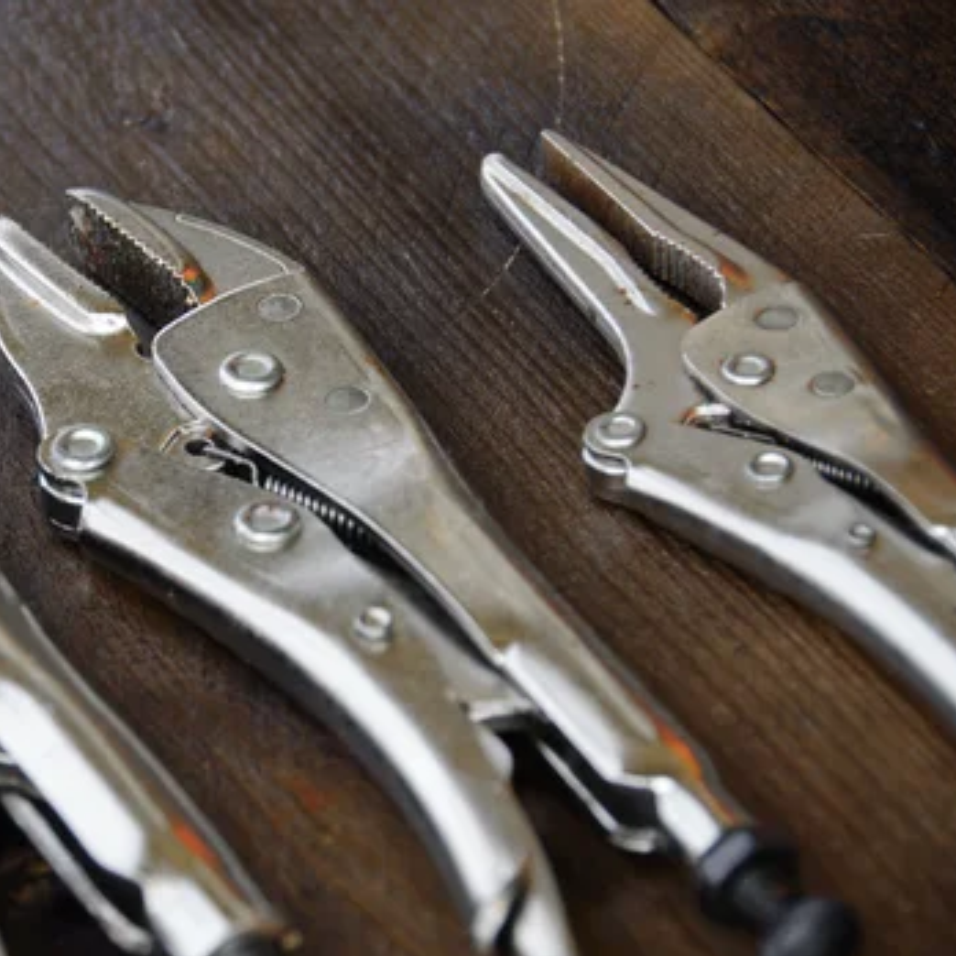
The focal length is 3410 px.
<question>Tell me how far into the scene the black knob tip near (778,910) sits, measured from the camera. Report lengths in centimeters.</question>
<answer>49 cm.</answer>
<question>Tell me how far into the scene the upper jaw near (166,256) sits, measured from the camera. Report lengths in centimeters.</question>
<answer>60 cm.</answer>
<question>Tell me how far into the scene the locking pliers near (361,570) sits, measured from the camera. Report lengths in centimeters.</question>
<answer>53 cm.</answer>
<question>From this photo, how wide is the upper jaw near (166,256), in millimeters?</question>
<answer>Best guess: 20 mm.</answer>
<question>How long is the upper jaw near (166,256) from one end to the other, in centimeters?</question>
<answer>That's around 4 cm.</answer>
